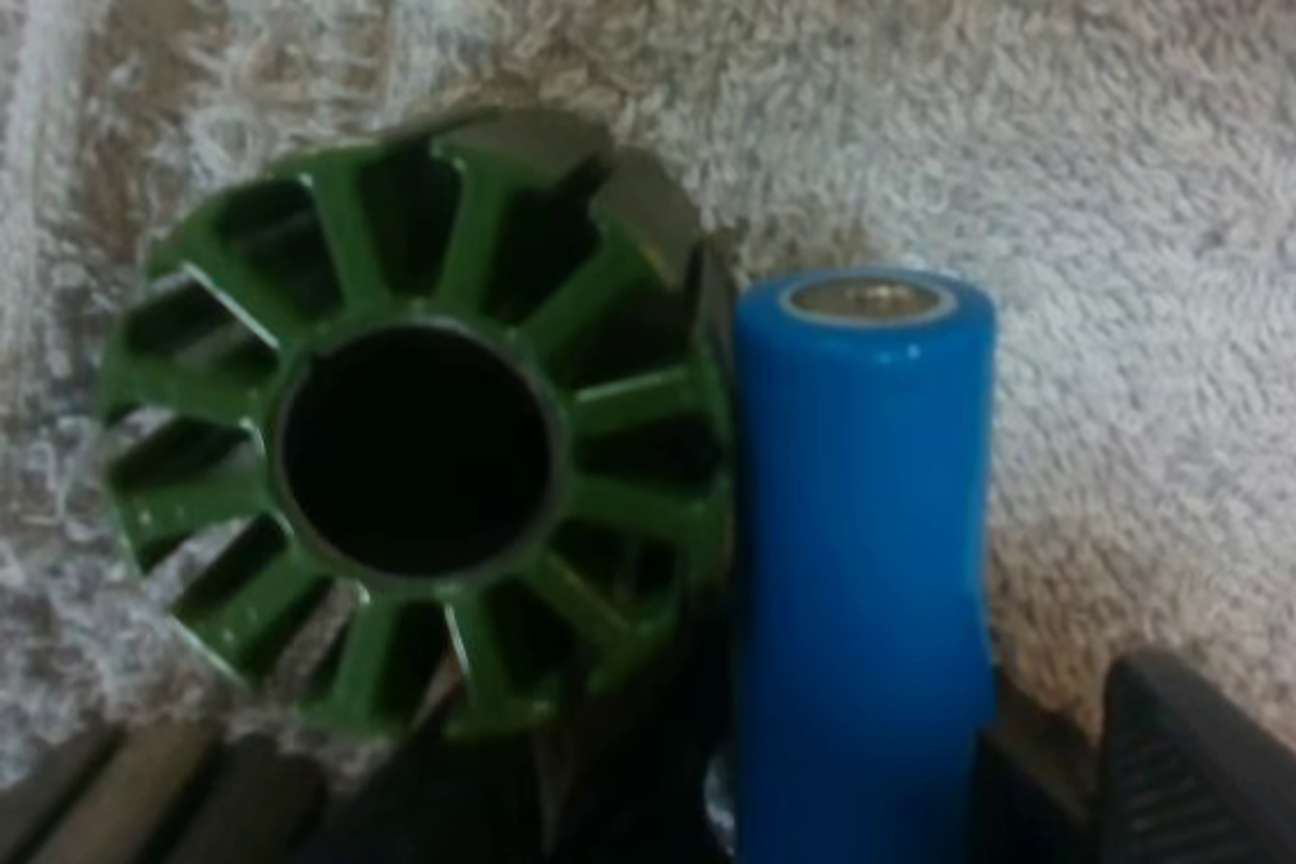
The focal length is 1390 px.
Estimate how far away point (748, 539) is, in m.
0.096
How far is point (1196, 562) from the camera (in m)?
0.135
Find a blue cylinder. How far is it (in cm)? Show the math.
Location: (863, 674)
Edge pixels: (742, 566), (980, 566)
Apparent size = 980 - 742 = 238 px
True size: about 1.7 cm
Depth = focal length * true size / apparent size = 1390 * 1.7 / 238 = 9.9 cm
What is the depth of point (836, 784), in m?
0.099
